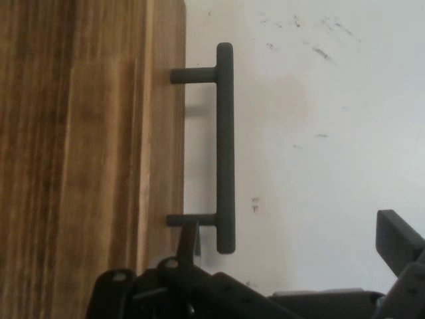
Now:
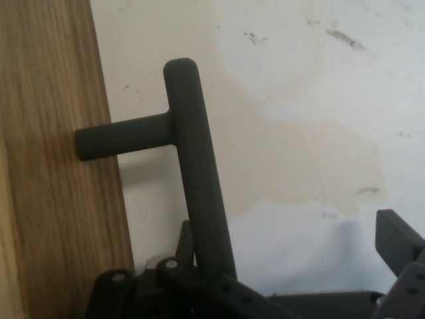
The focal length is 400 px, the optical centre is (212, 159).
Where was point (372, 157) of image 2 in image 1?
[325, 119]
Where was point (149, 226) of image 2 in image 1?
[194, 140]
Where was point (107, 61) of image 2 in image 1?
[188, 49]
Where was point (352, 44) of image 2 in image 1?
[325, 57]
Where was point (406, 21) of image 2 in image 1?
[358, 48]
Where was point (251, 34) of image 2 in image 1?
[270, 45]
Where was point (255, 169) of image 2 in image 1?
[259, 117]
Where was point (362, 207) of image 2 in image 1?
[315, 145]
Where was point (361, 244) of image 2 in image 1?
[311, 165]
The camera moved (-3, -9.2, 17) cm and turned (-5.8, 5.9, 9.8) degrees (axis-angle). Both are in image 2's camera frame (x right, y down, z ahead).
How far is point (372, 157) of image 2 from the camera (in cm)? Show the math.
Match in image 1: (325, 119)
Lens distortion: small
With the camera's turn undone = (325, 119) rotated by (5.8, -5.9, -9.8) degrees = (272, 64)
Shift in x = 272 - 372 = -100 px
Pixels from centre = 272 - 212 = 60 px
Depth = (focal length × move right - pixels from centre × move ahead) / shift = (400 × (-3) - 60 × 17) / (-100) = (-1200 - 1020) / (-100) = -2220 / (-100) = 22.2 cm
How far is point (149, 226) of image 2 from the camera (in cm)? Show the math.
Match in image 1: (194, 140)
Lens distortion: small
With the camera's turn undone = (194, 140) rotated by (5.8, -5.9, -9.8) degrees = (146, 106)
Shift in y = 106 - 226 = -120 px
Pixels from centre = 106 - 159 = -53 px
Depth = (focal length × move down - pixels from centre × move ahead) / shift = (400 × (-9.2) - (-53) × 17) / (-120) = (-3680 - (-901)) / (-120) = -2779 / (-120) = 23.2 cm
